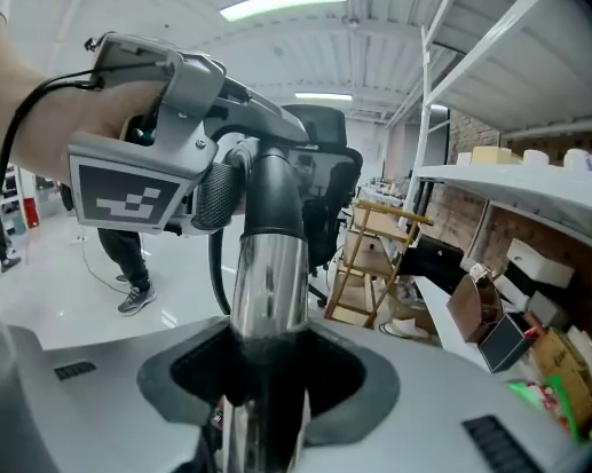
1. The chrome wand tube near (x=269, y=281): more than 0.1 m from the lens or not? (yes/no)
No
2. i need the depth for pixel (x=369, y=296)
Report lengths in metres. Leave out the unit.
1.20
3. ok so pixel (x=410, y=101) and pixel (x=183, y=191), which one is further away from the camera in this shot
pixel (x=410, y=101)
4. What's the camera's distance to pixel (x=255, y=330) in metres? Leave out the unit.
0.07
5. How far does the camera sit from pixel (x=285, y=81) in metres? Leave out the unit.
3.11
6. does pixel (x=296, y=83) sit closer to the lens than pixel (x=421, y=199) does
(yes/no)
No
